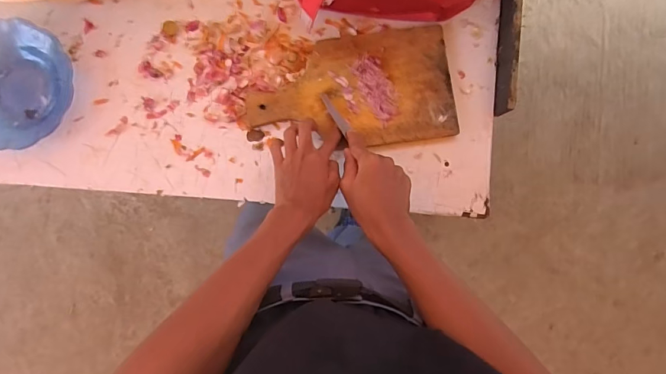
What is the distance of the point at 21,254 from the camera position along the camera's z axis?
1.363m

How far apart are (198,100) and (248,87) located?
0.077 metres

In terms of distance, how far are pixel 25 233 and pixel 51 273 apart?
6.49 inches

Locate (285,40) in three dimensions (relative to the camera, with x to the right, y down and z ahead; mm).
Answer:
(-71, -219, 581)

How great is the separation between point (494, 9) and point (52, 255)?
4.949 feet

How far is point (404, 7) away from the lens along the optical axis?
0.562 metres

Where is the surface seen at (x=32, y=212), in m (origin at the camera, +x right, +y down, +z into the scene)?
(-1.023, 0.087, 1.351)

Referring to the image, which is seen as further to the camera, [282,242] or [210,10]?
[210,10]

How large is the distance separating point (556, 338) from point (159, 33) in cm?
148.7

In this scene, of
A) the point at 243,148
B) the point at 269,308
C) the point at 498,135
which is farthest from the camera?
the point at 498,135

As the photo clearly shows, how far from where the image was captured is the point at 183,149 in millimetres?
578

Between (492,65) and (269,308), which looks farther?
(492,65)

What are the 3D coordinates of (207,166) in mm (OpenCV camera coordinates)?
(-185, -31, 583)

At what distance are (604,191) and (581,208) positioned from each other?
0.095 meters

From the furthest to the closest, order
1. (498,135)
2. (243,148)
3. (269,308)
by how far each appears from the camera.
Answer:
(498,135), (243,148), (269,308)

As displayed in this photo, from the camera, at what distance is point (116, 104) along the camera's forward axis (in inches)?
23.00

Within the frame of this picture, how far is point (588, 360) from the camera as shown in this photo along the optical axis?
1.393 metres

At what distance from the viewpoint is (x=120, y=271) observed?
4.473 feet

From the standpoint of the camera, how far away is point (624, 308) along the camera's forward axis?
1396mm

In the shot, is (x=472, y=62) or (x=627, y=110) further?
(x=627, y=110)

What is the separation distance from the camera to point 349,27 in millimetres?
583

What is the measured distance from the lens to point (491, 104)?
57.9 centimetres

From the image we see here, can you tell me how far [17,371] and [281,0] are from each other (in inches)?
61.92
